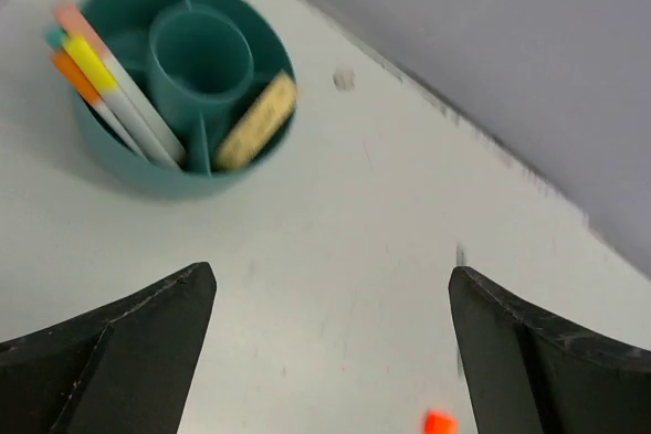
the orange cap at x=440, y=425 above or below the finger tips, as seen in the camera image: below
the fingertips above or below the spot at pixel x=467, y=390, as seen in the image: above
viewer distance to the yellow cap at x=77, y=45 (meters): 0.225
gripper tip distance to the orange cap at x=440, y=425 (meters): 0.364
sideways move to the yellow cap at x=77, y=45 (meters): 0.136 left
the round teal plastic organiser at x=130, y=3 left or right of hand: left
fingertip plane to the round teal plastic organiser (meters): 0.227
